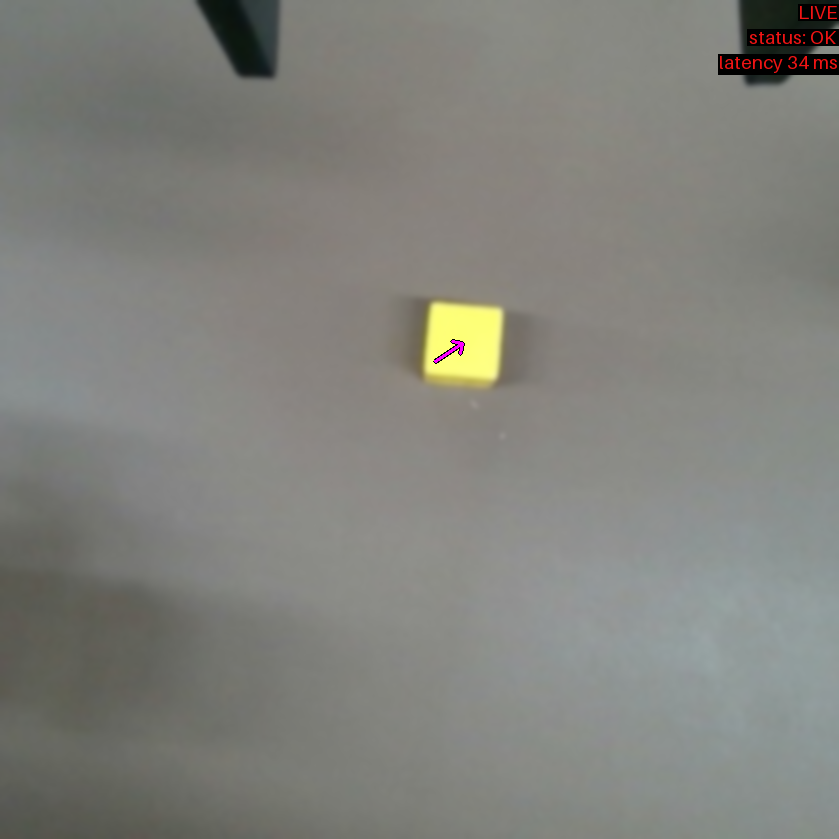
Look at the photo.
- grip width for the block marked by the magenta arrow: 4.9 centimeters
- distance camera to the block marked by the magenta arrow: 52.9 centimeters
